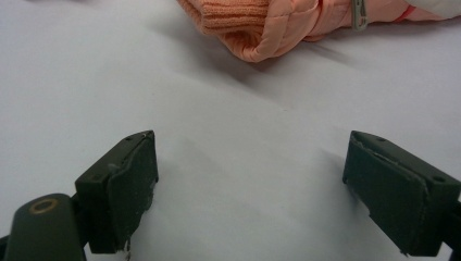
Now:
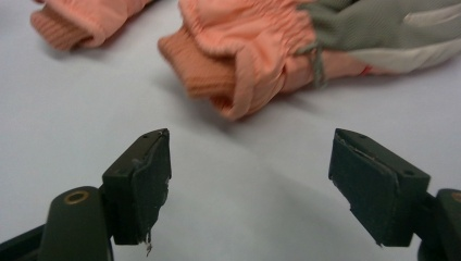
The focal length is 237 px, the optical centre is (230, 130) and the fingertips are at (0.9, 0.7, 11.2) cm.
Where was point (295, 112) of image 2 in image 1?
[324, 61]
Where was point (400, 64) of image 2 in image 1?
[445, 6]
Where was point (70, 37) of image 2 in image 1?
out of view
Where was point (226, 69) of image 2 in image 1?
out of view
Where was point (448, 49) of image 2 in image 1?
out of view
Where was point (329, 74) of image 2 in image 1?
[367, 14]
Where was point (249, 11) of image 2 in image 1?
out of view
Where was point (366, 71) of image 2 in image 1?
[407, 13]
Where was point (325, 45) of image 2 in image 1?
out of view
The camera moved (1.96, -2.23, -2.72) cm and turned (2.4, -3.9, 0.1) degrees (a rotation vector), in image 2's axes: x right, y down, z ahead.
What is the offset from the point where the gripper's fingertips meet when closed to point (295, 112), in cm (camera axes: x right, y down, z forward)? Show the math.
Match in image 1: (324, 61)
Lens distortion: small
With the camera's turn undone = (324, 61) rotated by (-2.4, 3.9, -0.1) degrees = (342, 70)
Shift in x = 342 - 295 = 47 px
Pixels from centre = 342 - 230 = 112 px
Depth = (focal length × move right - pixels from centre × move ahead) / shift = (237 × 1.96 - 112 × (-2.72)) / 47 = (464.52 - (-304.64)) / 47 = 769.16 / 47 = 16.4 cm
Right of the camera = (x - centre x) × depth / focal length = (295 - 230) × 16.4 / 237 = 4.5 cm
Down from the camera = (y - centre y) × depth / focal length = (112 - 130) × 16.4 / 237 = -1.2 cm
From the fingertips = (right, down, depth) - fingertips = (4.5, -1.2, 16.4) - (0.9, 0.7, 11.2) = (3.6, -1.9, 5.2) cm
Between the fingers? no
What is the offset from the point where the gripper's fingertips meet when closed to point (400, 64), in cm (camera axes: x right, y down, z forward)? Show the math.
Match in image 1: (445, 6)
Lens distortion: small
With the camera's turn undone = (445, 6) rotated by (-2.4, 3.9, -0.1) degrees = (471, 10)
Shift in x = 471 - 400 = 71 px
Pixels from centre = 471 - 230 = 241 px
Depth = (focal length × move right - pixels from centre × move ahead) / shift = (237 × 1.96 - 241 × (-2.72)) / 71 = (464.52 - (-655.52)) / 71 = 1120.04 / 71 = 15.8 cm
Right of the camera ≈ 11.5 cm
Down from the camera ≈ -4.4 cm
From the fingertips = (right, down, depth) - fingertips = (11.5, -4.4, 15.8) - (0.9, 0.7, 11.2) = (10.6, -5.1, 4.6) cm
Between the fingers? no
